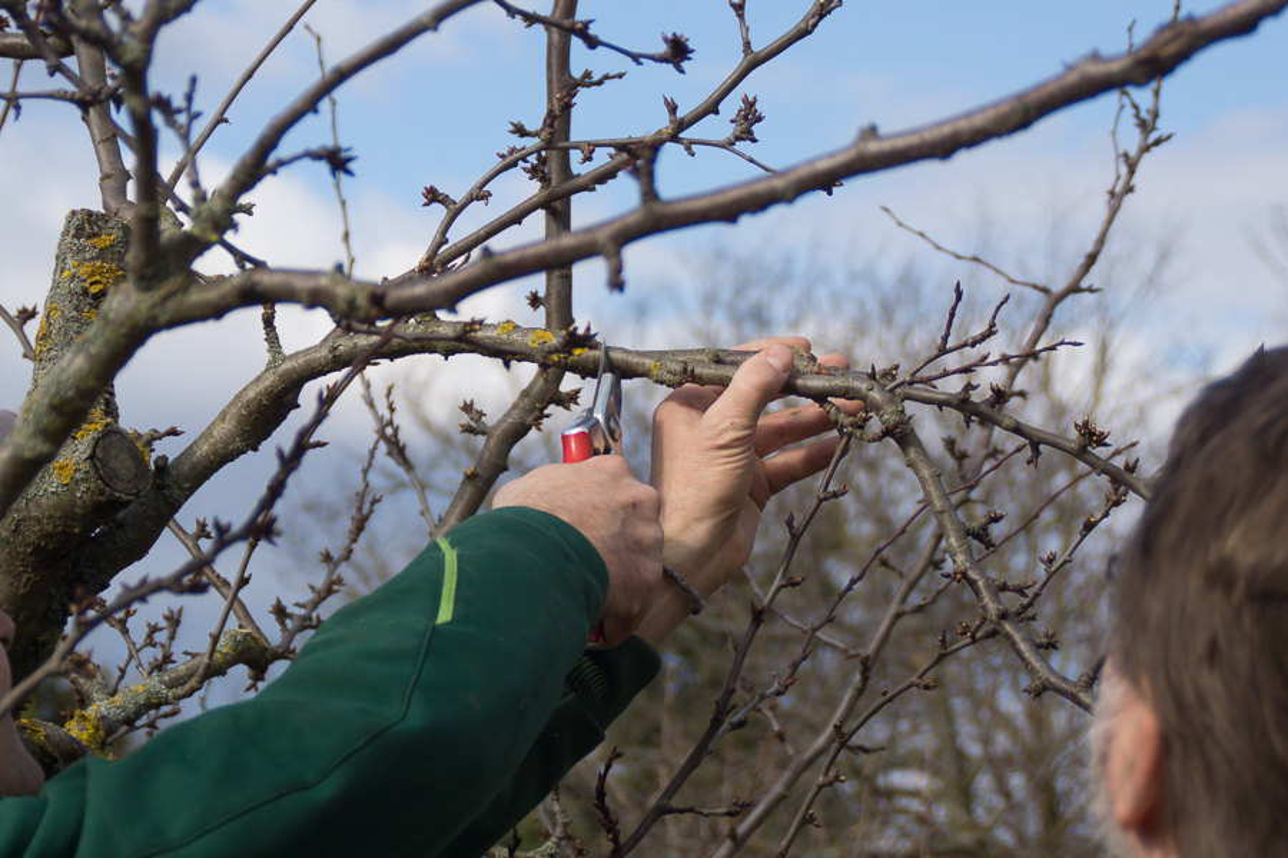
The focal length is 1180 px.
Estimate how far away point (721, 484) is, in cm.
71.8
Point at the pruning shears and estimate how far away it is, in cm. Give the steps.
Position in the image: (596, 435)
Edges: (587, 647), (604, 343)
Span in pixels = √((604 - 587)² + (647 - 343)²) = 304 px
Real span ≈ 19.0 cm
Distance = focal length × real span / span in pixels = 1180 × 19.0 / 304 = 73.8 cm
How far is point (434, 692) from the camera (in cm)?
49.4
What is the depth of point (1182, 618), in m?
0.415
